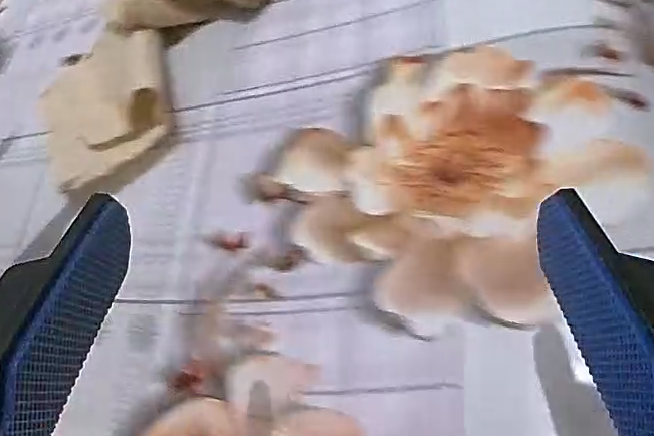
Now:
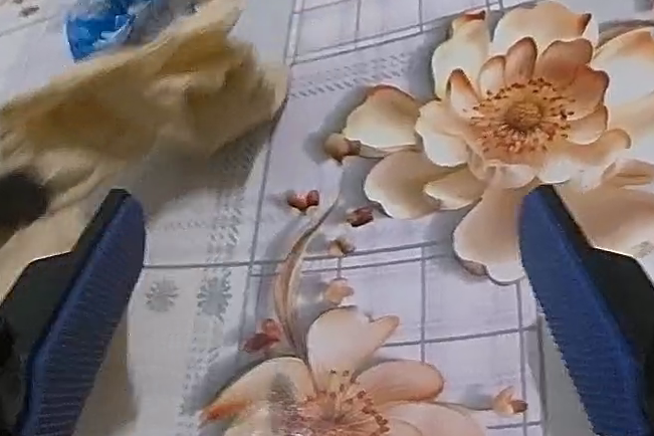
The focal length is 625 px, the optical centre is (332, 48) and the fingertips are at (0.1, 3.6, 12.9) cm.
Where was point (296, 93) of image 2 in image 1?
[230, 132]
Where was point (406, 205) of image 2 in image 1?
[332, 252]
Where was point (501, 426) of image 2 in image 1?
out of view
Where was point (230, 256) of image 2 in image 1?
[158, 293]
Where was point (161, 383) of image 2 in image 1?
[88, 415]
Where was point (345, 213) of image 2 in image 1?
[271, 257]
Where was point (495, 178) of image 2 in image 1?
[422, 229]
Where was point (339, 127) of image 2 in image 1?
[269, 168]
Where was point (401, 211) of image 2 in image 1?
[326, 258]
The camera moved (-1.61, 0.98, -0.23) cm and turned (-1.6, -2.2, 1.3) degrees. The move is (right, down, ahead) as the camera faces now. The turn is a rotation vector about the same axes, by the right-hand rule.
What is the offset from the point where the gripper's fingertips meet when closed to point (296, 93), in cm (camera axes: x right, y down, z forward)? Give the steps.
Same point in image 1: (230, 132)
Lens distortion: small
Without the rotation = (230, 132) rotated by (1.6, 2.2, -1.3) degrees = (257, 116)
Shift in x = 257 - 296 = -39 px
Pixels from centre = 257 - 332 = -75 px
Depth = (focal length × move right - pixels from centre × move ahead) / shift = (625 × (-1.61) - (-75) × (-0.23)) / (-39) = (-1006.25 - 17.25) / (-39) = -1023.5 / (-39) = 26.2 cm
Right of the camera = (x - centre x) × depth / focal length = (296 - 332) × 26.2 / 625 = -1.5 cm
Down from the camera = (y - centre y) × depth / focal length = (93 - 48) × 26.2 / 625 = 1.9 cm
Offset = (right, down, depth) - fingertips = (-1.5, 1.9, 26.2) - (0.1, 3.6, 12.9) = (-1.6, -1.7, 13.3) cm
Between the fingers? no
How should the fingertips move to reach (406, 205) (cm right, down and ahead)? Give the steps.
Same point in image 1: (332, 252)
Lens distortion: small
Without the rotation = (332, 252) rotated by (1.6, 2.2, -1.3) degrees = (360, 233)
Shift in x = 360 - 406 = -46 px
Pixels from centre = 360 - 332 = 28 px
Depth = (focal length × move right - pixels from centre × move ahead) / shift = (625 × (-1.61) - 28 × (-0.23)) / (-46) = (-1006.25 - (-6.44)) / (-46) = -999.81 / (-46) = 21.7 cm
Right of the camera ≈ 2.6 cm
Down from the camera ≈ 5.6 cm
Offset = (right, down, depth) - fingertips = (2.6, 5.6, 21.7) - (0.1, 3.6, 12.9) = (2.5, 2.0, 8.8) cm
Between the fingers? no
